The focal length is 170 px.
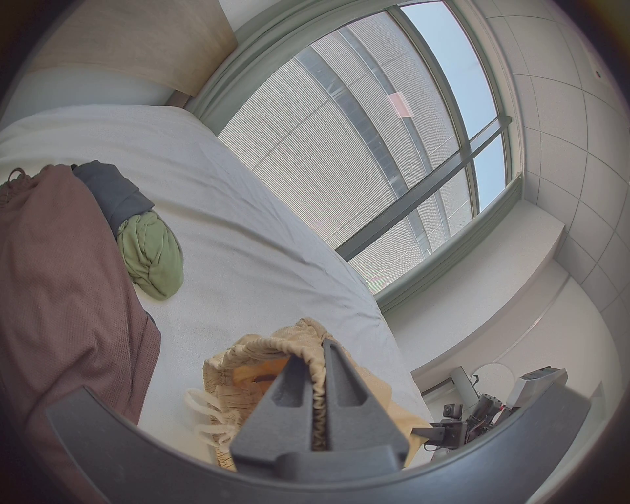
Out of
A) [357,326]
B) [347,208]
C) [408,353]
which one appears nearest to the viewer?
[357,326]

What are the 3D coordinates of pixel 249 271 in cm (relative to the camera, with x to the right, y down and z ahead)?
(-15.2, 4.5, 38.4)

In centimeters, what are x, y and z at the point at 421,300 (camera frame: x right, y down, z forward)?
(128.8, 57.9, 181.0)

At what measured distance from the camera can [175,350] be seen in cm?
16.1

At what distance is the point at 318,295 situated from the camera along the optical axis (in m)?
0.592

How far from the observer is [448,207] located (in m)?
1.477

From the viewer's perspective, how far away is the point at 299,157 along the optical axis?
1077 mm

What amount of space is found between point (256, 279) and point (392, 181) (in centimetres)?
139.4

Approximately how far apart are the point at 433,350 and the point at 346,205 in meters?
1.778

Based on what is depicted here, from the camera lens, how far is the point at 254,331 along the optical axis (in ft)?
0.939

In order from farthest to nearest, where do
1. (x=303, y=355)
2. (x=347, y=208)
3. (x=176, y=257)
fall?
(x=347, y=208) > (x=176, y=257) > (x=303, y=355)

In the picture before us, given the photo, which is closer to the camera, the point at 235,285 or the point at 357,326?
the point at 235,285

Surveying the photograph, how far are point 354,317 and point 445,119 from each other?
1.787 m

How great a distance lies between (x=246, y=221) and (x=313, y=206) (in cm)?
87.9

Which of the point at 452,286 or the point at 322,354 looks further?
the point at 452,286

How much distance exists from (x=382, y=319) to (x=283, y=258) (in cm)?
105.7

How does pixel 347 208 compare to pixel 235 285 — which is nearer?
pixel 235 285

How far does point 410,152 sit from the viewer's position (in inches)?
46.55

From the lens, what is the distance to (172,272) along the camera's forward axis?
0.643 ft

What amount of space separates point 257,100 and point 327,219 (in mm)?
1006

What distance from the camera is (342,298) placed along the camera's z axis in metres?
0.775

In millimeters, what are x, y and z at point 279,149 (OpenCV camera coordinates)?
(-232, -687, 1020)

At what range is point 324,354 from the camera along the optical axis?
6.9 cm
